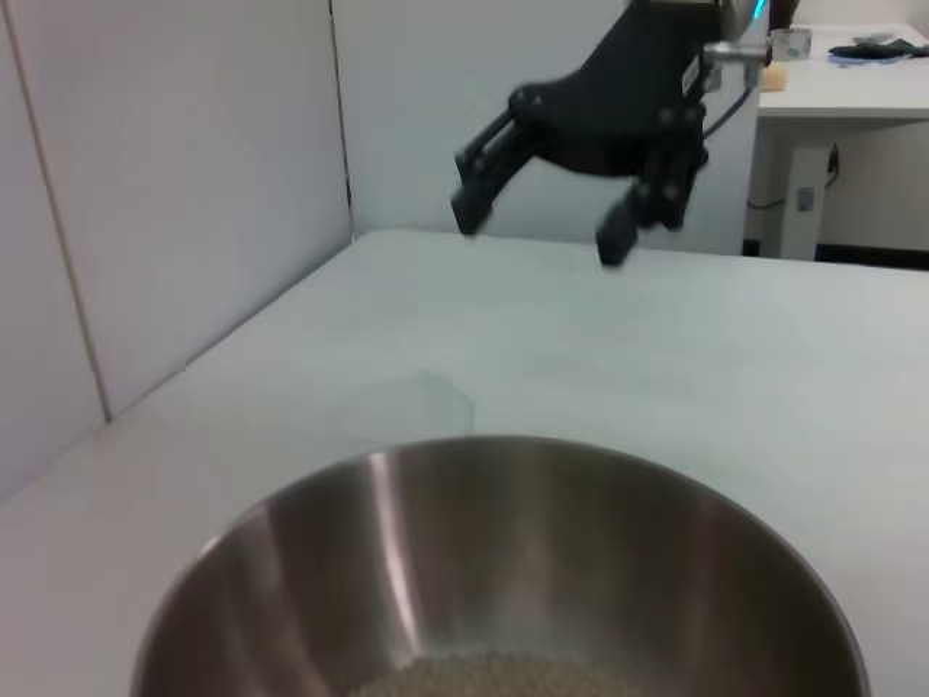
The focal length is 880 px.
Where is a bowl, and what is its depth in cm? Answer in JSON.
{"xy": [508, 552], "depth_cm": 37.7}
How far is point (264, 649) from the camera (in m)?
0.330
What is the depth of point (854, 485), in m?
0.482
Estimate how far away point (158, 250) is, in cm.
60.5
